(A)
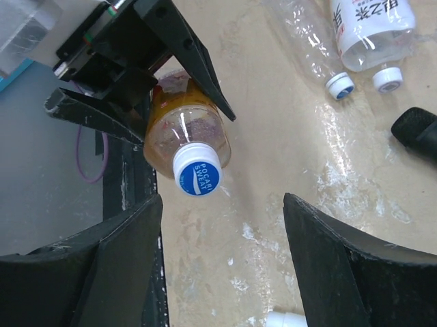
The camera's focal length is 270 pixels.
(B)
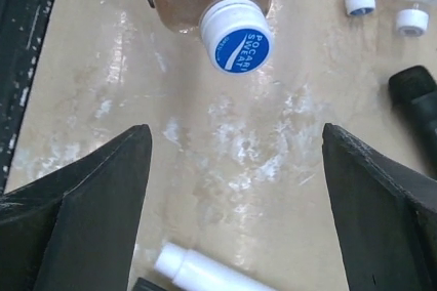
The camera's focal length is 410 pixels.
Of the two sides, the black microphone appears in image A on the right.
